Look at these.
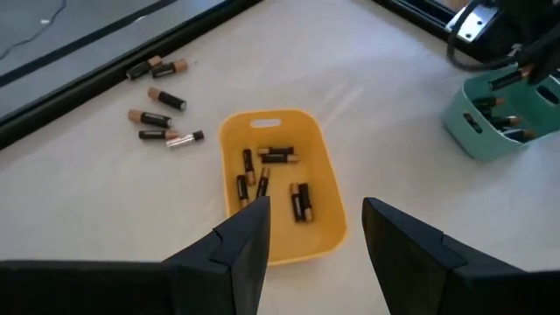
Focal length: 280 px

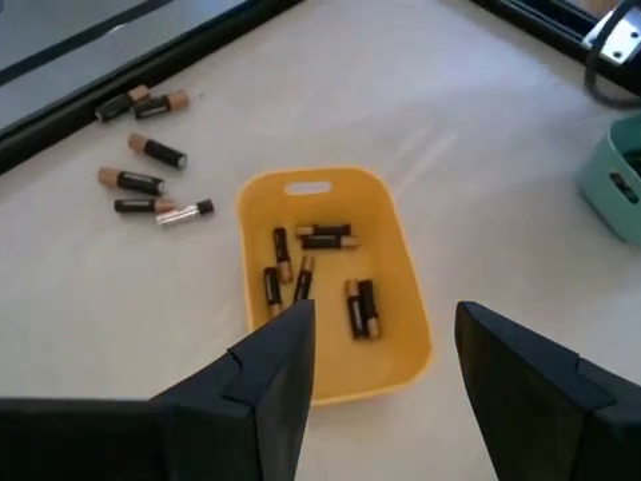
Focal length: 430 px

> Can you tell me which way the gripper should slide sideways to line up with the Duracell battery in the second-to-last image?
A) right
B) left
B
